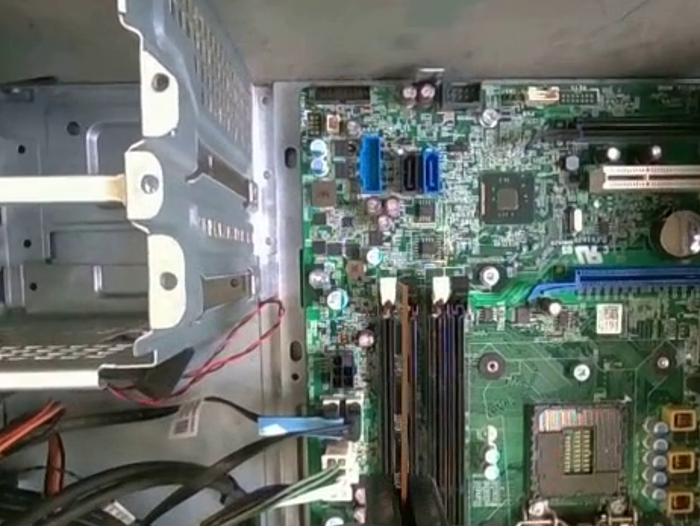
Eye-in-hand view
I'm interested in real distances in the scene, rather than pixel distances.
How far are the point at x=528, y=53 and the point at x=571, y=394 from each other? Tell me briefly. The distance is about 142 mm.
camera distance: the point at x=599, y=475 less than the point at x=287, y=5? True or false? False.
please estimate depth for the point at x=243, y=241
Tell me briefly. Somewhere near 227 mm.
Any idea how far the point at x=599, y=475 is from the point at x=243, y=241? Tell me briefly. Around 183 mm, point to point.
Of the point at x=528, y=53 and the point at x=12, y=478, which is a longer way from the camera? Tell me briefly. I'd go with the point at x=12, y=478.
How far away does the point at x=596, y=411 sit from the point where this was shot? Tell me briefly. 255 mm or so.
